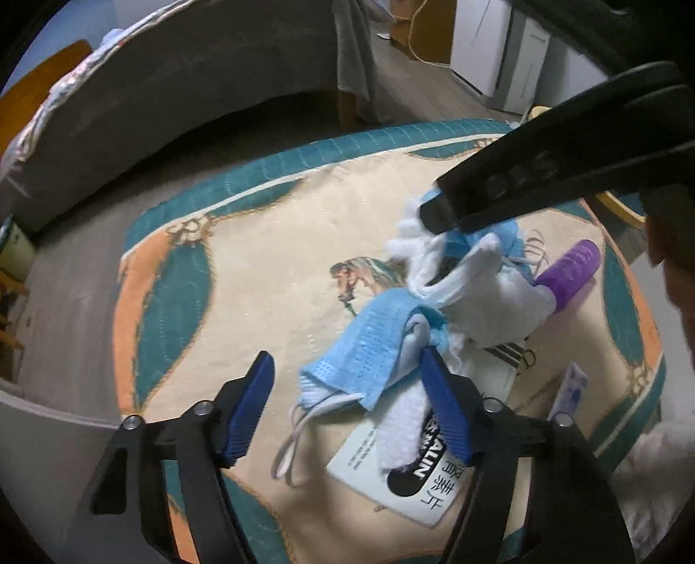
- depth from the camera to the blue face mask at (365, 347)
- Relative to the camera, the blue face mask at (365, 347) sits at a depth of 12.0 centimeters.
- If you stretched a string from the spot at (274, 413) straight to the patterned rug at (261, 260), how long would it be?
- Taking depth into account, the spot at (274, 413) and the patterned rug at (261, 260) are 11.1 centimeters apart.
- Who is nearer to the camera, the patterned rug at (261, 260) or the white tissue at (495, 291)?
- Of the patterned rug at (261, 260) and the white tissue at (495, 291), nearest the camera position is the white tissue.
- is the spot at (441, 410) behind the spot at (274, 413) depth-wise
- no
